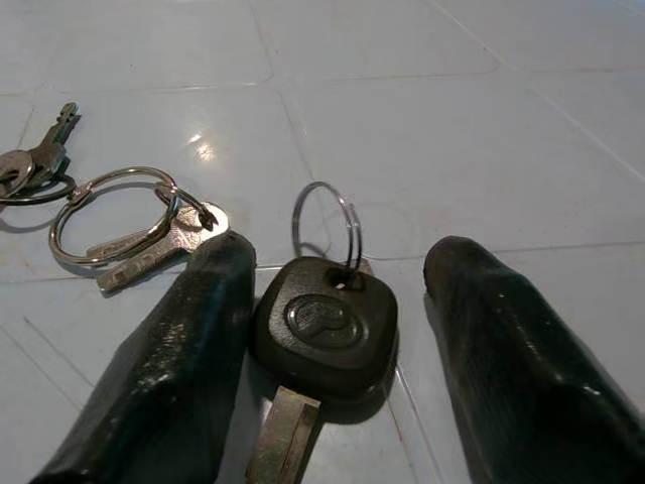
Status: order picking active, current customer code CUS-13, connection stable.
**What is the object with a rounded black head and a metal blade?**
A key

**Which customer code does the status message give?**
The customer code is CUS-13.

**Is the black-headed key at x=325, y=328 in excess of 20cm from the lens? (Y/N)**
N

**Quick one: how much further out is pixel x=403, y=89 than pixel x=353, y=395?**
Roughly 11cm

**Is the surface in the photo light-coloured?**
Yes, the surface is light-coloured.

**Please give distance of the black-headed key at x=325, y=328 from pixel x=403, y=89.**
Roughly 15cm

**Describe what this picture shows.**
Several keys on metal rings lie on a pale tiled surface, with two dark gripper fingers on either side of one of them.

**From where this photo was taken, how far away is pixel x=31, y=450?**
Roughly 9cm

